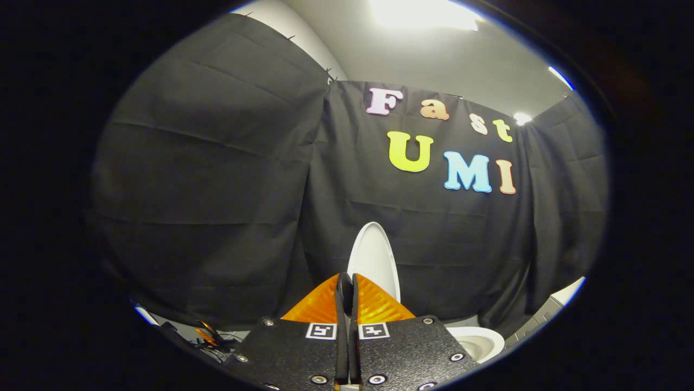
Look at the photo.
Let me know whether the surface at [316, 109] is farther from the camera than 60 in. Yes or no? No.
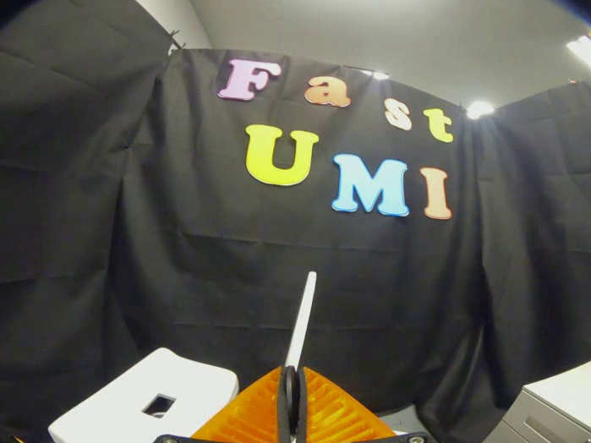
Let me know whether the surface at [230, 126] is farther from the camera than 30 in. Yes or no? Yes.
